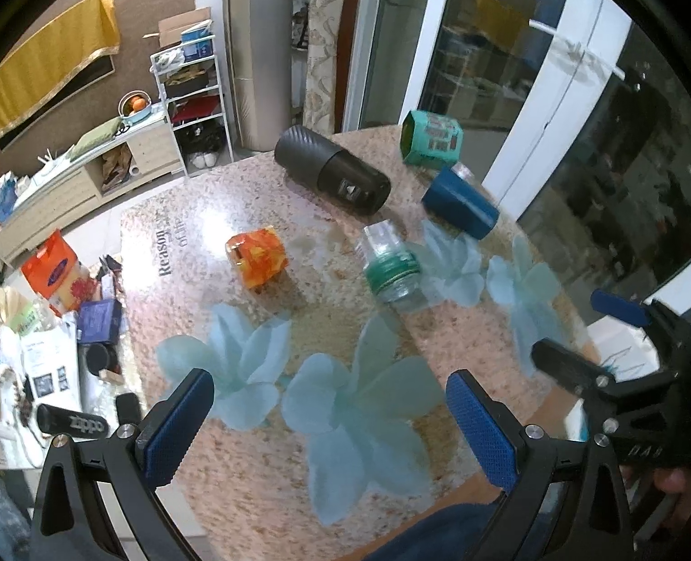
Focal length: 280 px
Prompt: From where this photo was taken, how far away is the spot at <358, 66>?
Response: 123.1 cm

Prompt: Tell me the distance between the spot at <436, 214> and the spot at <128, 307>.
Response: 49.1 cm

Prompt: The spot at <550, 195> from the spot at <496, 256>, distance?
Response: 182.3 cm

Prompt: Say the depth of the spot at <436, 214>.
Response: 43.7 cm

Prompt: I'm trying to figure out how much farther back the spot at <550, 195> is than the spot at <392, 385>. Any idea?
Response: 127.8 cm

